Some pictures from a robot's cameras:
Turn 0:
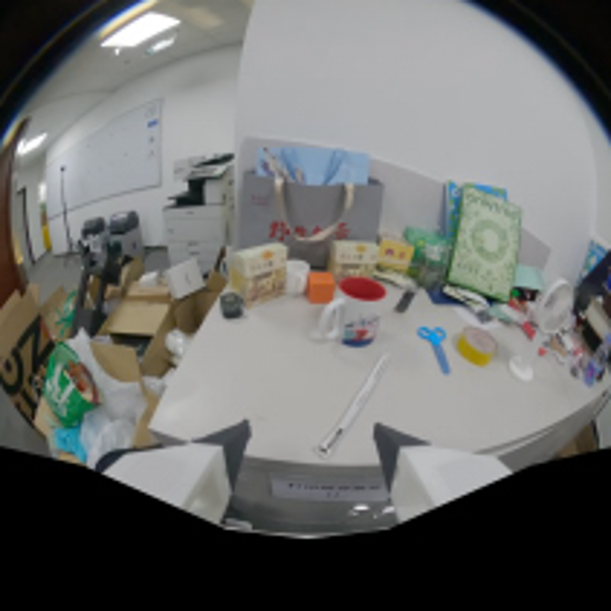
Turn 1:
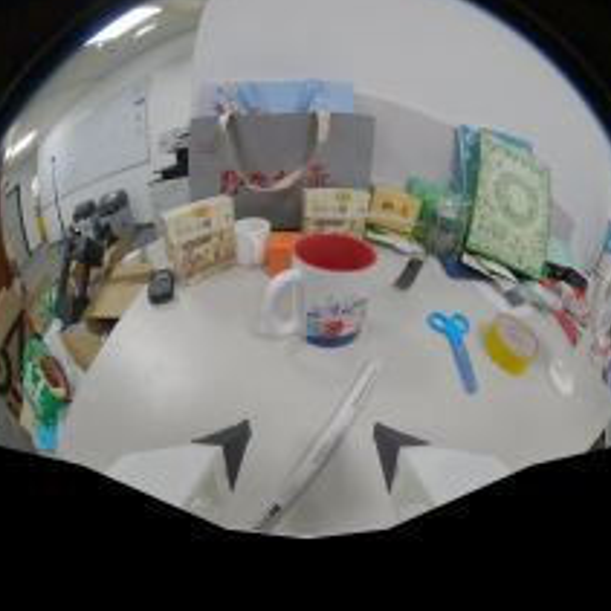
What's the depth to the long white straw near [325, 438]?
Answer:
0.178 metres
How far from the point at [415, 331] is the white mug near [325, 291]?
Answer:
0.140 metres
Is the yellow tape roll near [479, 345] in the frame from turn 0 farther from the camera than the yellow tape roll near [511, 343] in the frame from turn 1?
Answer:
yes
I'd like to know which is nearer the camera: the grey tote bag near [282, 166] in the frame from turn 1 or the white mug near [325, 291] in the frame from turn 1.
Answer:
the white mug
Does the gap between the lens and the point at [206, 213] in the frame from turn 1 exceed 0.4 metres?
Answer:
no
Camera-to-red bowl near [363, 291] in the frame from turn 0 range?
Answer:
0.445 metres
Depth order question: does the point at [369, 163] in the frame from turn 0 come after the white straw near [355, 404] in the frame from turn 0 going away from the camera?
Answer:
yes
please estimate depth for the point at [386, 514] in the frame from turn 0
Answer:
0.479 metres
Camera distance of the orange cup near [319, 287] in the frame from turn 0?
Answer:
0.516 metres
